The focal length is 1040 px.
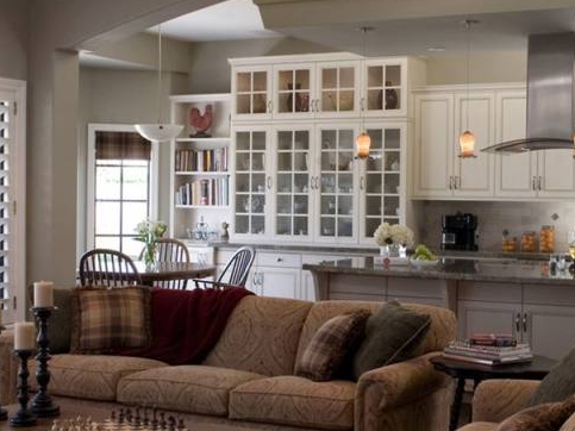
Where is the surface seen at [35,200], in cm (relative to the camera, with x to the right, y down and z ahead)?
(-161, -9, 674)

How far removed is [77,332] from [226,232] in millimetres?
5061

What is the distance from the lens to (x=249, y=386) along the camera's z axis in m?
5.04

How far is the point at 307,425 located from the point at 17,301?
2.63m

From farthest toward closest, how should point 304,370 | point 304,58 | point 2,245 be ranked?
point 304,58, point 2,245, point 304,370

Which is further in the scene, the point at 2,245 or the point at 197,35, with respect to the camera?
the point at 197,35

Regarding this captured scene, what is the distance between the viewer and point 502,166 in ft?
31.4

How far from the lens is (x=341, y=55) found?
10029 millimetres

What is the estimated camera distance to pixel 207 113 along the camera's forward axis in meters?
11.1

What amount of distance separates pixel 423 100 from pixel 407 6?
8.35 feet

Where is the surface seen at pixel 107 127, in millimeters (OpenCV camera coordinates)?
(-1889, -919, 11099)

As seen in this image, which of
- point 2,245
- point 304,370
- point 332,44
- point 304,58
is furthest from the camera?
point 304,58

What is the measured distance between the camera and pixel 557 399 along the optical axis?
3599 millimetres

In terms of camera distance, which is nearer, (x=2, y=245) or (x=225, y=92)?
(x=2, y=245)

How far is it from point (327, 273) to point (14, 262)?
215cm

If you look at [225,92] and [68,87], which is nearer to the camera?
[68,87]

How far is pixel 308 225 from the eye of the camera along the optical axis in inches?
404

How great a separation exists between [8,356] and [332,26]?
3.61m

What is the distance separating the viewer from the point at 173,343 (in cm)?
591

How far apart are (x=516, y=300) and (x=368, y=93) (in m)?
3.67

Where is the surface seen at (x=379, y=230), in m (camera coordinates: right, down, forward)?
(0.72, 0.12, 8.14)

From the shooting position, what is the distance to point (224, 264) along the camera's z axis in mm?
10523

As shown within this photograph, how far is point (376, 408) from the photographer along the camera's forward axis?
15.1 ft
